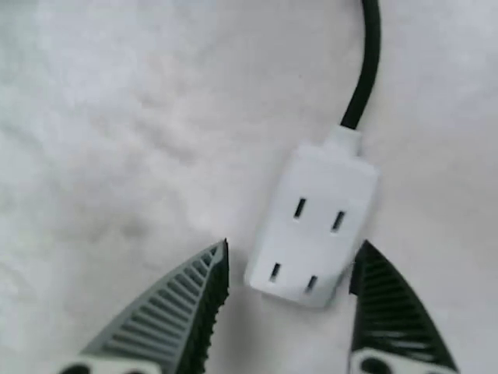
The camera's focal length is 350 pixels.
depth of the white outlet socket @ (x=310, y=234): 124 millimeters
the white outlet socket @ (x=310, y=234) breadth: 33 millimeters
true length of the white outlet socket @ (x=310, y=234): 66 millimeters
